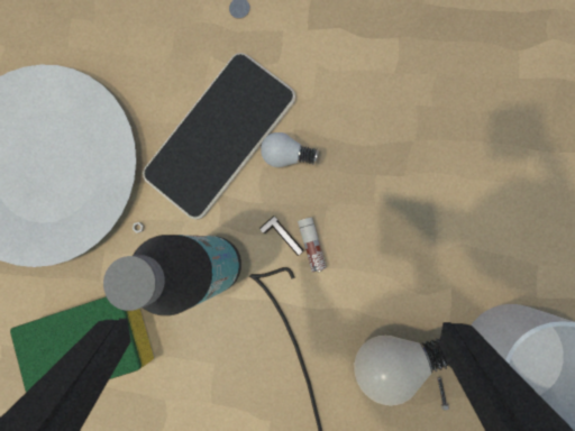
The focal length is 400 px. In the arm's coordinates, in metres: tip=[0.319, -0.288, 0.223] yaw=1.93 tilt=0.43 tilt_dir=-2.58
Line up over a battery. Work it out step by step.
Battery: at (311, 245)
Where the gripper would land: (313, 265)
Error right in the picture ~ -0.002 m
Error up in the picture ~ 0.019 m
Picture right, in the arm's axes = (cos(yaw), sin(yaw)) = (cos(1.93), sin(1.93)) = (-0.352, 0.936)
Picture up, in the arm's axes = (-sin(yaw), cos(yaw)) = (-0.936, -0.352)
Move = error right * picture right + error up * picture up = -0.002 * (-0.352, 0.936) + 0.019 * (-0.936, -0.352) = (-0.017, -0.009) m
Goal = tip + move = (0.319, -0.288) + (-0.017, -0.009) = (0.302, -0.297) m
Length of the move = sqrt((-0.017)**2 + (-0.009)**2) = 0.019 m
Lined up to begin with (within 0.02 m)? 0.019 < 0.02, so yes
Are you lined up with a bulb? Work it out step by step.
Bulb: at (395, 367)
Where the gripper would land: (313, 265)
Error right in the picture ~ 0.067 m
Error up in the picture ~ -0.078 m
Picture right, in the arm's axes = (cos(yaw), sin(yaw)) = (cos(1.93), sin(1.93)) = (-0.352, 0.936)
Picture up, in the arm's axes = (-sin(yaw), cos(yaw)) = (-0.936, -0.352)
Move = error right * picture right + error up * picture up = 0.067 * (-0.352, 0.936) + (-0.078) * (-0.936, -0.352) = (0.049, 0.090) m
Goal = tip + move = (0.319, -0.288) + (0.049, 0.090) = (0.368, -0.198) m
Length of the move = sqrt(0.049**2 + 0.090**2) = 0.102 m
Lined up (within 0.02 m)? 0.102 >= 0.02, so no
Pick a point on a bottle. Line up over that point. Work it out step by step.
Bottle: at (172, 273)
Where the gripper would land: (313, 265)
Error right in the picture ~ -0.083 m
Error up in the picture ~ 0.002 m
Picture right, in the arm's axes = (cos(yaw), sin(yaw)) = (cos(1.93), sin(1.93)) = (-0.352, 0.936)
Picture up, in the arm's axes = (-sin(yaw), cos(yaw)) = (-0.936, -0.352)
Move = error right * picture right + error up * picture up = -0.083 * (-0.352, 0.936) + 0.002 * (-0.936, -0.352) = (0.027, -0.078) m
Goal = tip + move = (0.319, -0.288) + (0.027, -0.078) = (0.346, -0.366) m
Length of the move = sqrt(0.027**2 + (-0.078)**2) = 0.083 m
Lined up to begin with (within 0.02 m)? 0.083 >= 0.02, so no
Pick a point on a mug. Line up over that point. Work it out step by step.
Mug: at (536, 352)
Where the gripper would land: (313, 265)
Error right in the picture ~ 0.198 m
Error up in the picture ~ -0.075 m
Picture right, in the arm's axes = (cos(yaw), sin(yaw)) = (cos(1.93), sin(1.93)) = (-0.352, 0.936)
Picture up, in the arm's axes = (-sin(yaw), cos(yaw)) = (-0.936, -0.352)
Move = error right * picture right + error up * picture up = 0.198 * (-0.352, 0.936) + (-0.075) * (-0.936, -0.352) = (0.001, 0.212) m
Goal = tip + move = (0.319, -0.288) + (0.001, 0.212) = (0.320, -0.076) m
Length of the move = sqrt(0.001**2 + 0.212**2) = 0.212 m
Lined up to begin with (within 0.02 m)? 0.212 >= 0.02, so no
